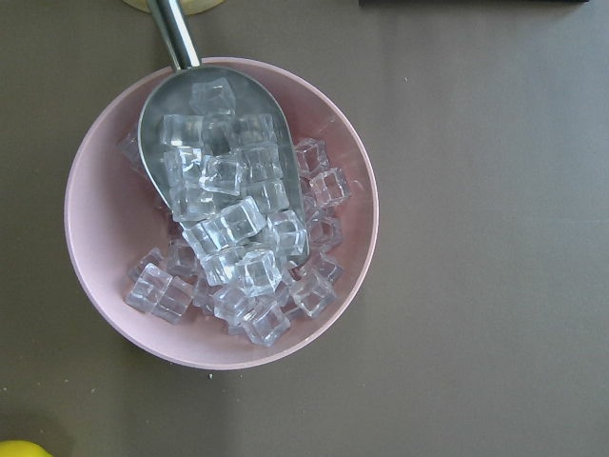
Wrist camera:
| the pink bowl seen at (96, 238) depth (from camera) (metres) | 0.30 |
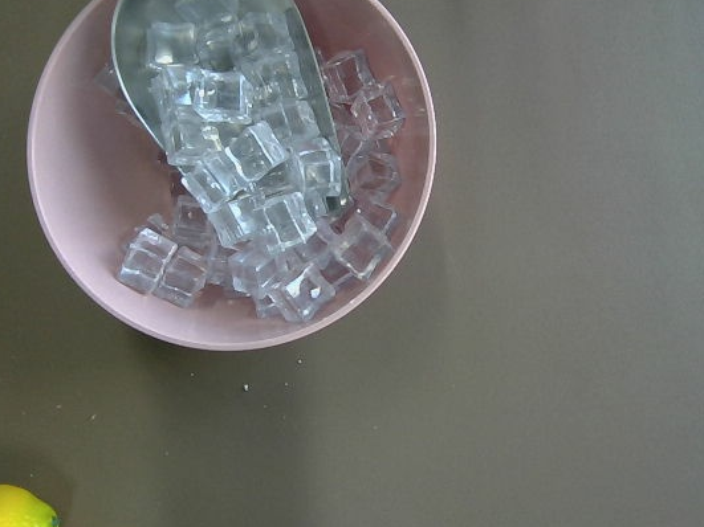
| the pink bowl seen at (85, 179) depth (from camera) (metres) | 0.33 |
